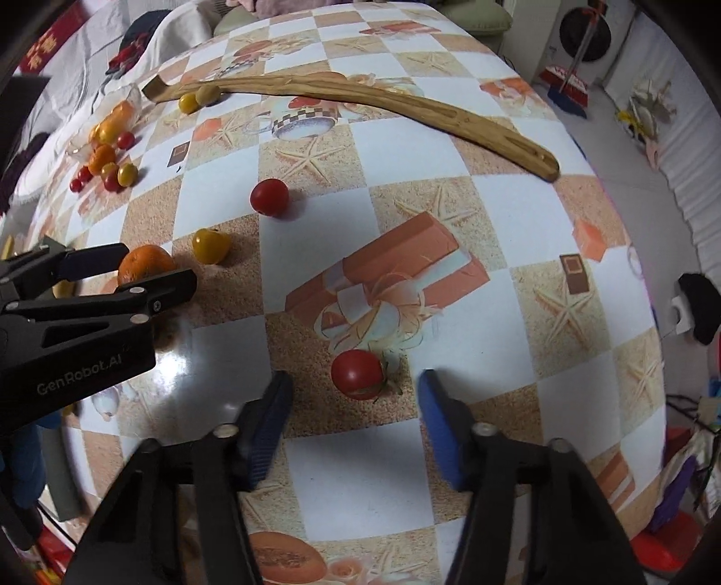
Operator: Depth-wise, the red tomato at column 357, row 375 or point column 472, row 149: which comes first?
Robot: red tomato at column 357, row 375
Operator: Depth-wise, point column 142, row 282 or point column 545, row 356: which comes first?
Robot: point column 142, row 282
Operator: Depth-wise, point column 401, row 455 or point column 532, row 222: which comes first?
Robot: point column 401, row 455
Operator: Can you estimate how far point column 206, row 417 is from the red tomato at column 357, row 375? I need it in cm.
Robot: 9.0
